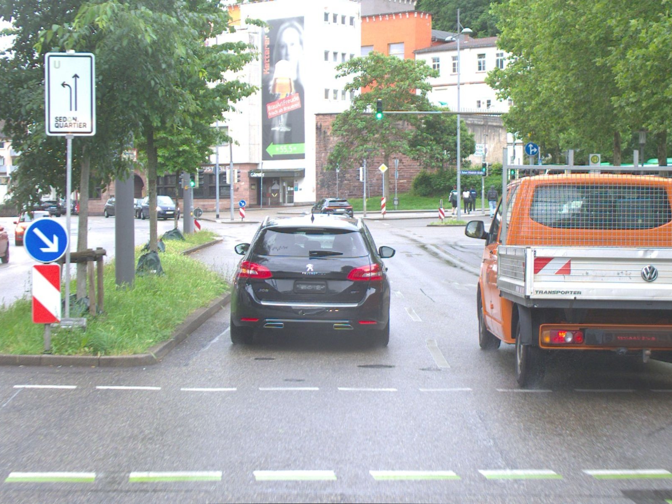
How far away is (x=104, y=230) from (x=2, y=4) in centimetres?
344

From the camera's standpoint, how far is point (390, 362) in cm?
1472

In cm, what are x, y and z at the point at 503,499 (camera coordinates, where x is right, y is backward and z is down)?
(92, -791, 135)

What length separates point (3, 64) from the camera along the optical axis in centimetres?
1616

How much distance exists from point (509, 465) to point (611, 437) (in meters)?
1.78

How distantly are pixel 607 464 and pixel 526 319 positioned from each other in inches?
169

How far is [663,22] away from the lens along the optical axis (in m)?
31.9

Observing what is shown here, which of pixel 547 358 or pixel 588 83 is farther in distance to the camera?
pixel 588 83

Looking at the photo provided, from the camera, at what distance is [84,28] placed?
14.6m

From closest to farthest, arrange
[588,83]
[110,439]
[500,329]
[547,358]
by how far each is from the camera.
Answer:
1. [110,439]
2. [547,358]
3. [500,329]
4. [588,83]

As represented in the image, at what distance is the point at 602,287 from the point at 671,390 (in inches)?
47.0

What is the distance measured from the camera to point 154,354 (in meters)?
14.0

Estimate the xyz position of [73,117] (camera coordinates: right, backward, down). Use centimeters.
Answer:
(-268, -1465, -137)

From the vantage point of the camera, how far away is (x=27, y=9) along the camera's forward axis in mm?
16761

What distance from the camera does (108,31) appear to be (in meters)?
14.6

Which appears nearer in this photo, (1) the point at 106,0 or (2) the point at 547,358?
(2) the point at 547,358

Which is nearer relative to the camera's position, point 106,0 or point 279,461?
point 279,461

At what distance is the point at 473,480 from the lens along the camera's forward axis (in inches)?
335

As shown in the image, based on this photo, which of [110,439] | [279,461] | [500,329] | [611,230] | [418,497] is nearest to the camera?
[418,497]

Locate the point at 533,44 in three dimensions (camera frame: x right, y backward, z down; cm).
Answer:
(700, -5123, -732)

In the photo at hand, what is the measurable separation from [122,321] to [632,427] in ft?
23.3

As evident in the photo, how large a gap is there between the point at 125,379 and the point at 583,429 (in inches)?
184

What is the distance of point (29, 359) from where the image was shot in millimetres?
13524
